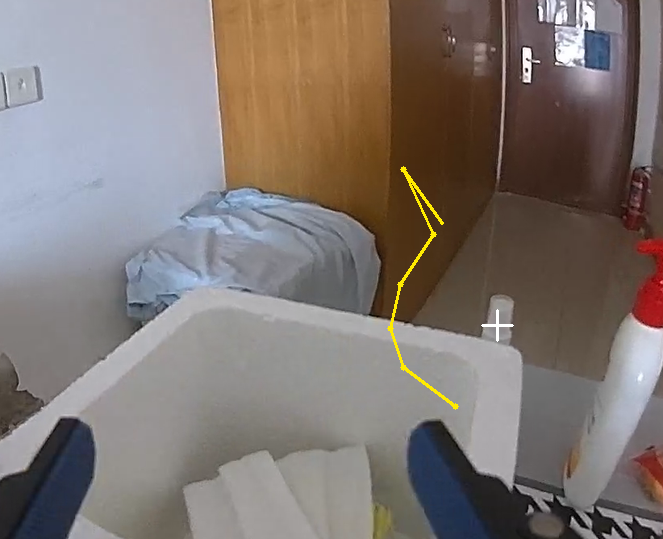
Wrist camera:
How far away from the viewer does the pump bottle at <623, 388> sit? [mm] 270 millimetres.
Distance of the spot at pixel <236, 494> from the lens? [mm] 229 millimetres.
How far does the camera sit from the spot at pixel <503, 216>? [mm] 3176 millimetres.
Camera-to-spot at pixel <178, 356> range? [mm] 233 millimetres.
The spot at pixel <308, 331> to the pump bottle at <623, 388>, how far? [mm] 208 millimetres.
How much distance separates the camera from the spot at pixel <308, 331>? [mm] 243 millimetres.
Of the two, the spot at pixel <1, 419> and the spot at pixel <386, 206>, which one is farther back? The spot at pixel <386, 206>.
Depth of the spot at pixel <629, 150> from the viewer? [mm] 3085 millimetres.
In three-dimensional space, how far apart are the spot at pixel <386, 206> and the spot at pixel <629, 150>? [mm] 2727 millimetres.
